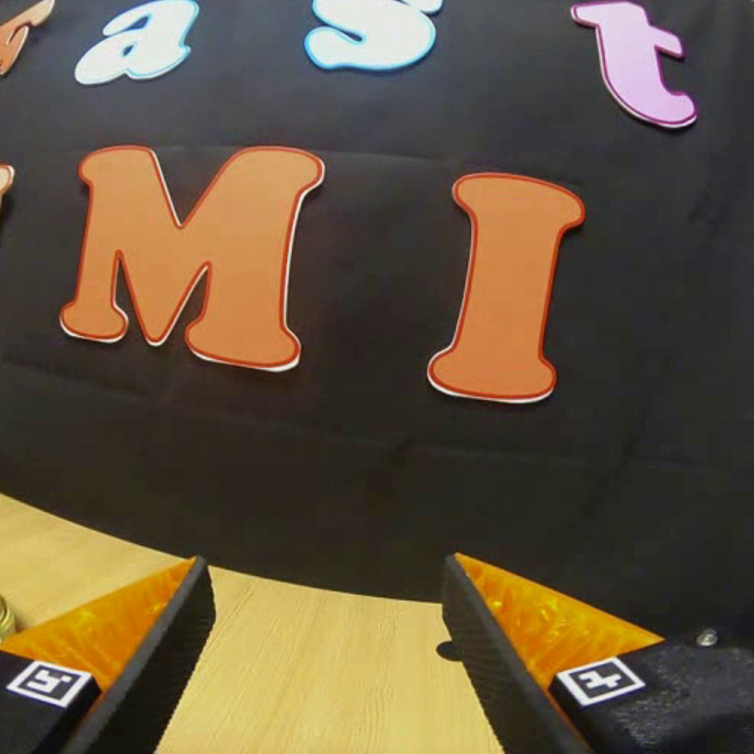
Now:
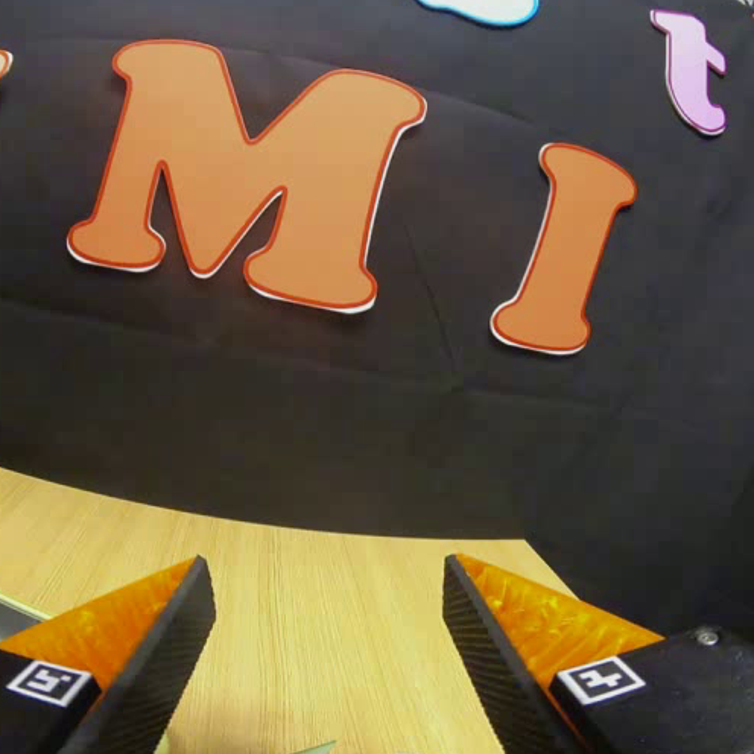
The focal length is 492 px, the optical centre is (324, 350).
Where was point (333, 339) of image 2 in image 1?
[272, 396]
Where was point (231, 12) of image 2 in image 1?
[165, 112]
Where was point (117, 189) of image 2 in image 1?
[90, 275]
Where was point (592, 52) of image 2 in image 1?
[508, 70]
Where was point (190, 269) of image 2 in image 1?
[146, 339]
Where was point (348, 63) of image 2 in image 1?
[255, 140]
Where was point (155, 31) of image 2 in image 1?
[110, 137]
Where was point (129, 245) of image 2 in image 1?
[102, 320]
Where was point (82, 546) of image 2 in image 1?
[68, 570]
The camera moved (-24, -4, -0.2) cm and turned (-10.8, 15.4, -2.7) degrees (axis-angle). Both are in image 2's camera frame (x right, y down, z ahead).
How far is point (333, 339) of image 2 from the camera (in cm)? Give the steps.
In image 1: (272, 396)
Lens distortion: small
Without the rotation = (272, 396) rotated by (10.8, -15.4, 2.7) degrees = (130, 296)
Shift in x = 130 - 333 = -203 px
Pixels from centre = 130 - 324 = -194 px
Depth = (focal length * move right - pixels from centre * move ahead) / shift = (492 * (-24) - (-194) * (-0.2)) / (-203) = (-11808 - 38.8) / (-203) = -11846.8 / (-203) = 58.4 cm
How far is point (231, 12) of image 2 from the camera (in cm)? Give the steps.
In image 1: (165, 112)
Lens distortion: too large to triangulate
Estimated depth ≈ 44.7 cm
